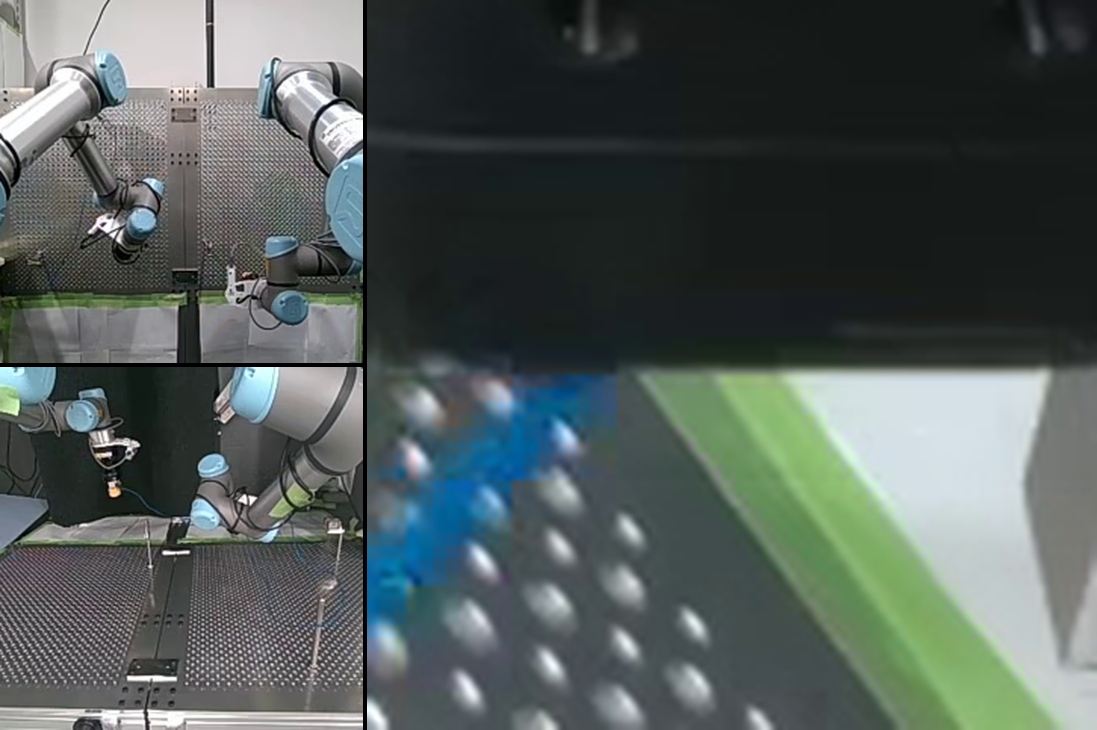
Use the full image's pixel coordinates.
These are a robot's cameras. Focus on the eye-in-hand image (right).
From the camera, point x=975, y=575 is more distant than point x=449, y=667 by 0.14 m.
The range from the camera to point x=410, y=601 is 0.29 m.
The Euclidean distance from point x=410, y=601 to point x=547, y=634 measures 0.03 m.
